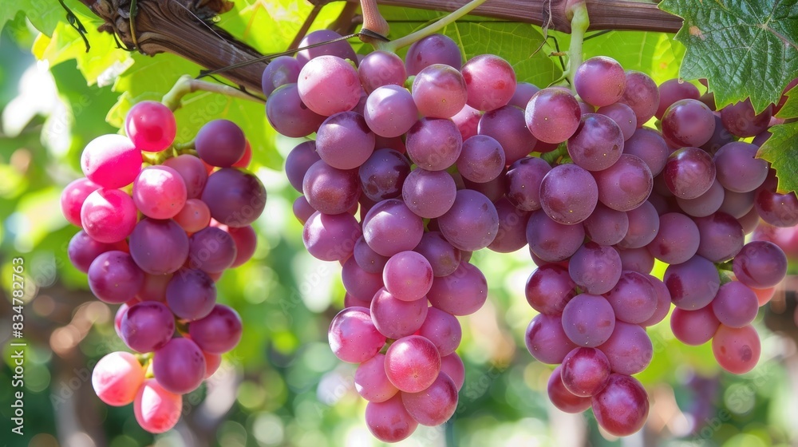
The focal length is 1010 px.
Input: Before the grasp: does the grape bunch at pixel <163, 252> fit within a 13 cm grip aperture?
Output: yep
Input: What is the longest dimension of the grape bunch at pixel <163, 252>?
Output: Roughly 12.4 cm at its longest.
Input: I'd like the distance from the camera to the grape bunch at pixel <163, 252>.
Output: The camera is 37.7 cm from the grape bunch at pixel <163, 252>.
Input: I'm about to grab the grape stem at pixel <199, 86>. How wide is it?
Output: Approximately 0.4 cm.
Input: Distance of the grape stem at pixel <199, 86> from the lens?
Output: The camera is 39.7 cm from the grape stem at pixel <199, 86>.
